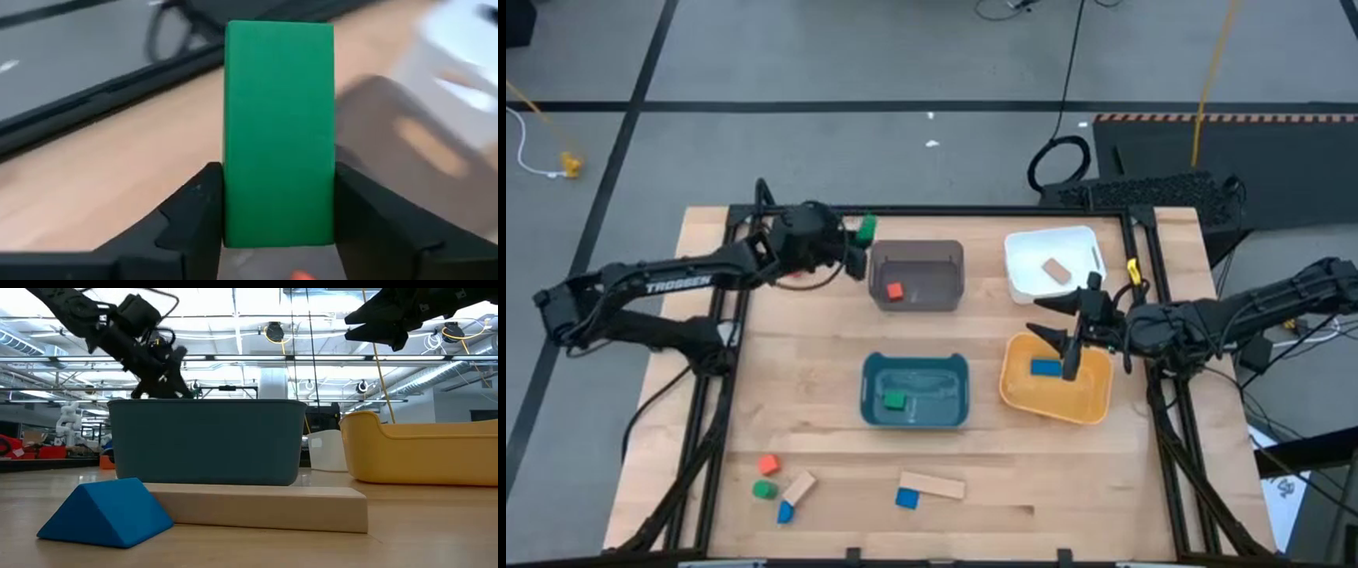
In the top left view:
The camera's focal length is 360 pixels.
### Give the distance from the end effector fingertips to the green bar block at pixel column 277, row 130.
2.5 cm

